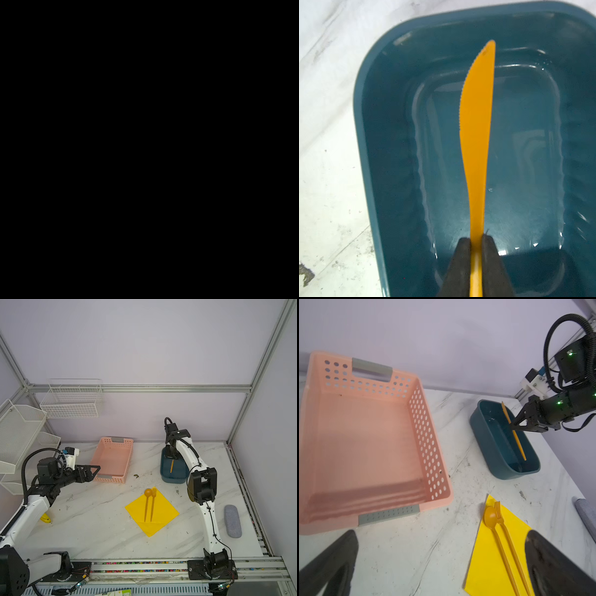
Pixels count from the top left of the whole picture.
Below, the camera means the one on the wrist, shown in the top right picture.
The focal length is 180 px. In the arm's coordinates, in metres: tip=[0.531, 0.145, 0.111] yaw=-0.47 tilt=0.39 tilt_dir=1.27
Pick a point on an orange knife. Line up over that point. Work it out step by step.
Orange knife: at (477, 126)
Where the gripper would land: (477, 187)
Offset right in the picture ~ 0.003 m
Offset up in the picture ~ 0.058 m
Picture right, in the arm's axes = (cos(yaw), sin(yaw)) = (cos(-0.47), sin(-0.47)) = (0.892, -0.453)
Picture up, in the arm's axes = (-sin(yaw), cos(yaw)) = (0.453, 0.892)
Move = offset right * picture right + offset up * picture up = 0.003 * (0.892, -0.453) + 0.058 * (0.453, 0.892) = (0.029, 0.050) m
Target = tip + move = (0.531, 0.145) + (0.029, 0.050) = (0.560, 0.195) m
Distance to move = sqrt(0.029**2 + 0.050**2) = 0.058 m
Lined up before the move (within 0.02 m)? 0.058 >= 0.02, so no
